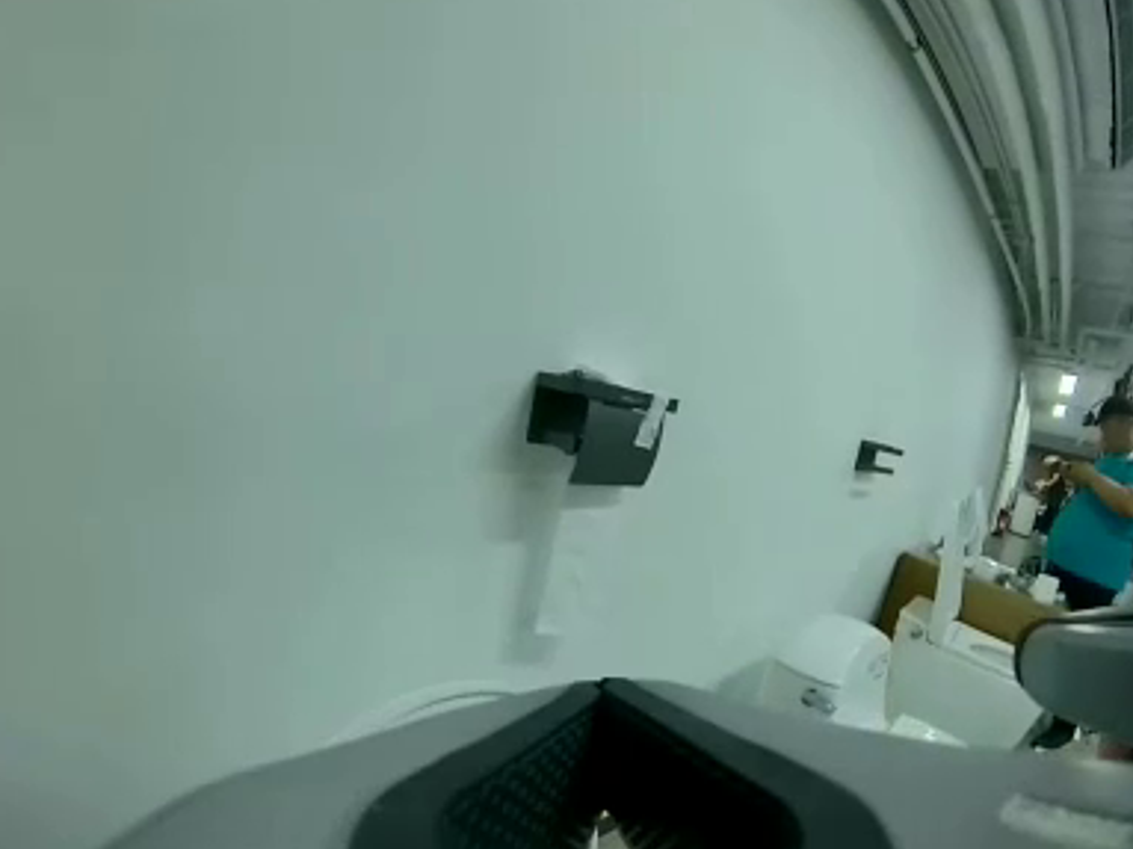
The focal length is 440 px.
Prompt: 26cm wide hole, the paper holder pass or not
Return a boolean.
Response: true

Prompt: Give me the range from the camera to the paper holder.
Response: 56cm

